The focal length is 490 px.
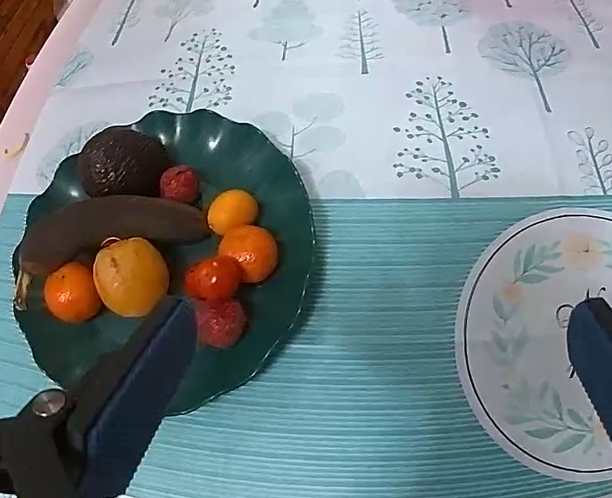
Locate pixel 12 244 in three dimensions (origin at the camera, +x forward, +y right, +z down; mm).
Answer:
(371, -259, 6)

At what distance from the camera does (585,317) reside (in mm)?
97

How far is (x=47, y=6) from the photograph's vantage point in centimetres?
133.5

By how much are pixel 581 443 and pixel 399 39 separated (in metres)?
0.376

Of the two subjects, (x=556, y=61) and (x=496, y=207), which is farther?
(x=556, y=61)

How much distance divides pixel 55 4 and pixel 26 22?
0.580 ft

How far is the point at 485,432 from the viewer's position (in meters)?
0.272

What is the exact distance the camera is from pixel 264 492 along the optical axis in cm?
27.4

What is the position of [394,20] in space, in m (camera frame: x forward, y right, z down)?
(0.436, 0.084, -0.225)

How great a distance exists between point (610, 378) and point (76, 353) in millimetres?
320

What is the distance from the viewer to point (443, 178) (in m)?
0.352

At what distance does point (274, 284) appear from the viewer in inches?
12.53

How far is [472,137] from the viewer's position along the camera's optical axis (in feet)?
1.198

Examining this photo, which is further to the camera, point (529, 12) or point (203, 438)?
point (529, 12)

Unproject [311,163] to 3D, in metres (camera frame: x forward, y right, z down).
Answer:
(0.371, 0.004, -0.065)

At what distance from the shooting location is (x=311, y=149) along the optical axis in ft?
1.236

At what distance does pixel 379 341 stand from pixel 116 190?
0.208 m

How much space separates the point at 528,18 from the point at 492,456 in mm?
417

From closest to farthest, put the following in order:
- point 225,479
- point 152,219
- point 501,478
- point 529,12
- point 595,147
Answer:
point 501,478 < point 225,479 < point 152,219 < point 595,147 < point 529,12

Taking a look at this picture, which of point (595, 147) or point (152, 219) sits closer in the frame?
point (152, 219)

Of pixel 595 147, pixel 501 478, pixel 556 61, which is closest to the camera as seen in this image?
pixel 501 478

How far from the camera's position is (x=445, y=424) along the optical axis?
0.913 feet

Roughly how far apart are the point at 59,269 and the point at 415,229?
0.253 metres
